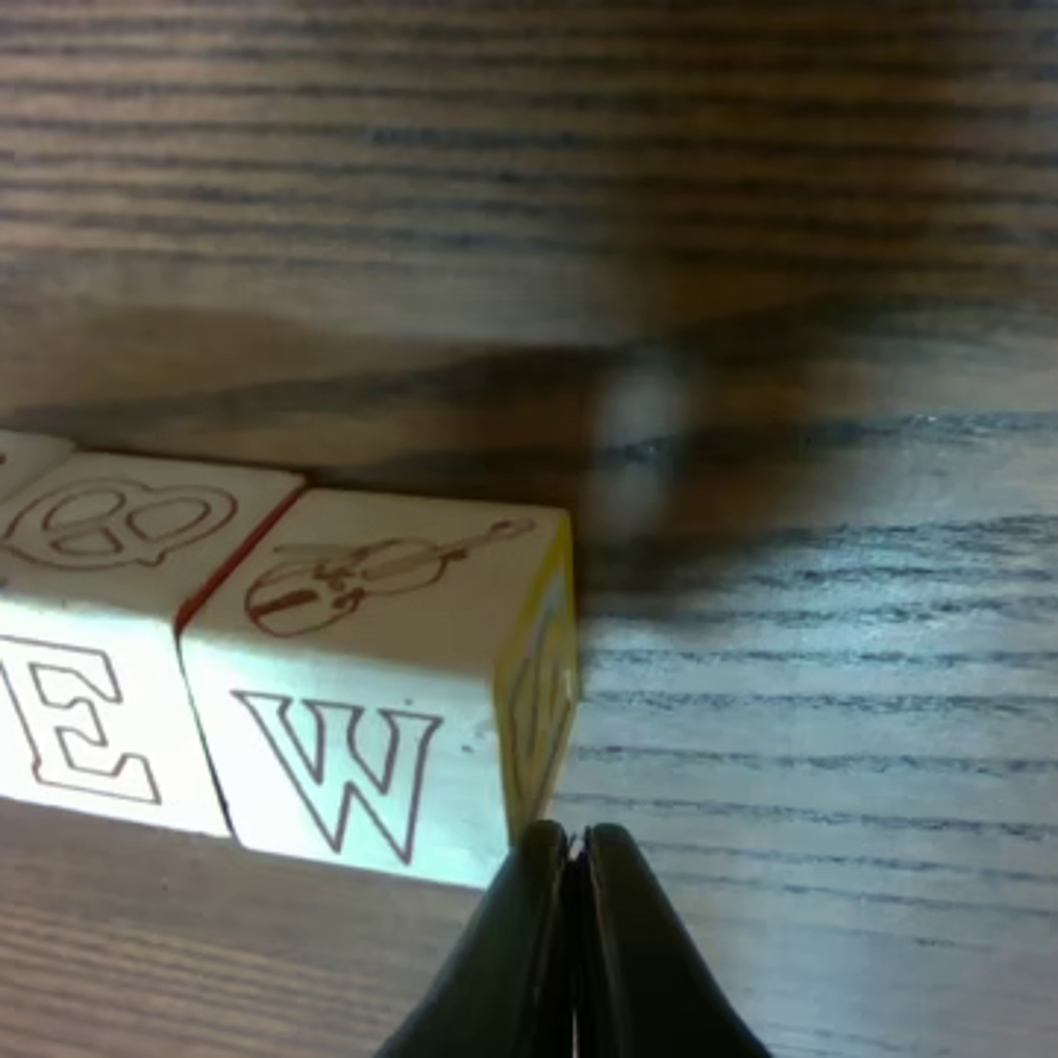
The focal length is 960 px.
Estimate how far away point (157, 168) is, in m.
0.095
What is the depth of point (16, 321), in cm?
10.8
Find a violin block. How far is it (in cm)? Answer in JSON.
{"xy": [380, 648], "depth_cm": 8.4}
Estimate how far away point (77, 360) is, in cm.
10.9
